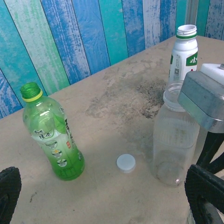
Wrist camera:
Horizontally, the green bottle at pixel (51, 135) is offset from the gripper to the left.
